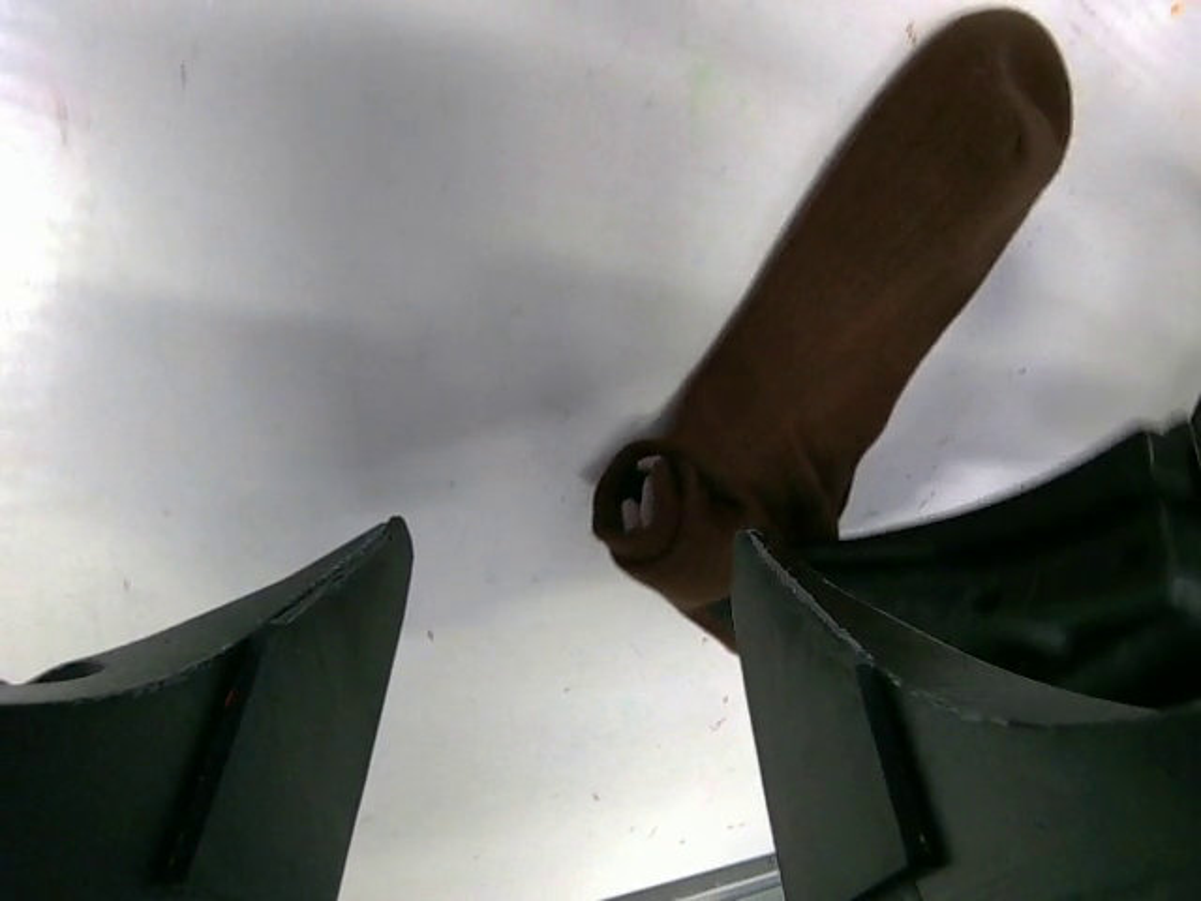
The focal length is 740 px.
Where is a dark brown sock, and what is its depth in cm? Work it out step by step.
Position in the image: (920, 201)
Edge pixels: (657, 589), (1053, 45)
Size in the image = √((1053 - 657)² + (589 - 45)²) = 673 px
Real size ≈ 19.1 cm
Depth = focal length · real size / size in the image = 740 · 19.1 / 673 = 21.0 cm
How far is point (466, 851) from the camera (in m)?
0.274
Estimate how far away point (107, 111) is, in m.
0.123
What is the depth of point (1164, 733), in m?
0.040
